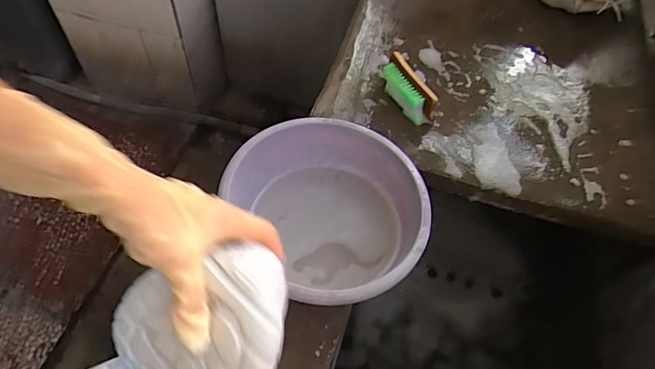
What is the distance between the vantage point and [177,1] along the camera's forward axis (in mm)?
1270

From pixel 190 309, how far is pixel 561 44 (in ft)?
2.749

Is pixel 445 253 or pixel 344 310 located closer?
pixel 344 310

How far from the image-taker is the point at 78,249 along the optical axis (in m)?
1.313

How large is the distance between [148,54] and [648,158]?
1.331 meters

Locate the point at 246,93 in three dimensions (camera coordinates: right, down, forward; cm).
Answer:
(-31.1, -34.8, 182.1)

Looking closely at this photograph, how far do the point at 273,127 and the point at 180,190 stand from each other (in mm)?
305

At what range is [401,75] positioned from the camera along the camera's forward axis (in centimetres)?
71.8

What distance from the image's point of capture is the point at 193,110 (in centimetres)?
162.4

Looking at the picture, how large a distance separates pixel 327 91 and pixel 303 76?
100.9cm

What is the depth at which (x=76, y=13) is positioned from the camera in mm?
1393

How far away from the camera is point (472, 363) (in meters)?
0.878

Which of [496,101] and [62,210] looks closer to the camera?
[496,101]

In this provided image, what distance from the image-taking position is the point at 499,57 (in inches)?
32.95

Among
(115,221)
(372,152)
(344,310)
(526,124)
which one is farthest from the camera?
(526,124)

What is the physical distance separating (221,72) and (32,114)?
1.393 meters

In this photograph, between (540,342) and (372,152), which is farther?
(540,342)

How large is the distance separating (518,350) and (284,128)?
23.80 inches

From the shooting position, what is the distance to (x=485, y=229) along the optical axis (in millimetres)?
971

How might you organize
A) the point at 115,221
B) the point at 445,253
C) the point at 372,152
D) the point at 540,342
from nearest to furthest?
the point at 115,221, the point at 372,152, the point at 540,342, the point at 445,253

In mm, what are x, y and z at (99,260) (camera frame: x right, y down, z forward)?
(-620, 208, 1289)

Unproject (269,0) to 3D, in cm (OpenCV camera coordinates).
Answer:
(-19.2, -60.9, 156.7)

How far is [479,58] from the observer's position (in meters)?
0.831
